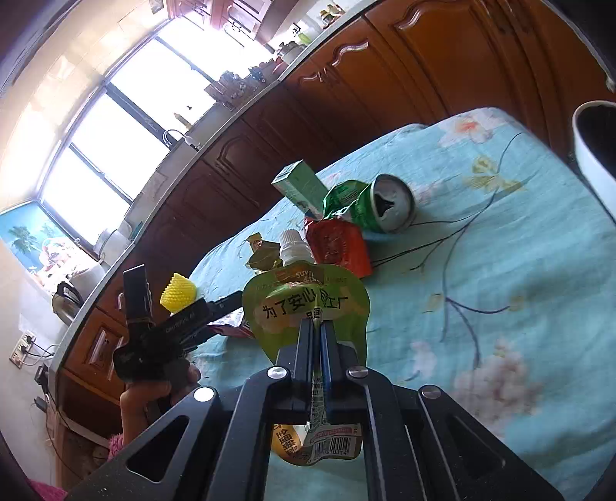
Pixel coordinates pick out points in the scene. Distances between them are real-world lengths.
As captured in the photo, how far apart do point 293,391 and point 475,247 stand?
0.513 feet

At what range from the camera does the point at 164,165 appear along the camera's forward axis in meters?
1.57

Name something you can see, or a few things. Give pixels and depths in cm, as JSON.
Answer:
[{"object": "green pouch", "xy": [304, 301], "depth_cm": 11.8}]

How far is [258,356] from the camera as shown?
0.24 metres

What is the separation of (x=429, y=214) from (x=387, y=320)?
0.344 ft

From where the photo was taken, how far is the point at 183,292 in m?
0.51

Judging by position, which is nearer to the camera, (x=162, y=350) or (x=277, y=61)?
(x=162, y=350)

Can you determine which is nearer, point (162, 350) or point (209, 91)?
point (162, 350)

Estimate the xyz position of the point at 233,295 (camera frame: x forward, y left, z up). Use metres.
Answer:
(0.233, 0.081, -0.031)

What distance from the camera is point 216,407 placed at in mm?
62

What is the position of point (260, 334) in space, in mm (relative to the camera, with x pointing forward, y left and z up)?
(118, 27, -36)

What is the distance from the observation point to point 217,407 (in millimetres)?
63

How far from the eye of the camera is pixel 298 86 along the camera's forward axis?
115.5 cm

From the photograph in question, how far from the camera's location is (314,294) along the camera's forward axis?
0.12 m

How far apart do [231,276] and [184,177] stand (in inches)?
48.44

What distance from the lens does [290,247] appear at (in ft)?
0.46

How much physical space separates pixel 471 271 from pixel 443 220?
0.195ft

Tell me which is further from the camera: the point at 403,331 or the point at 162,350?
the point at 162,350
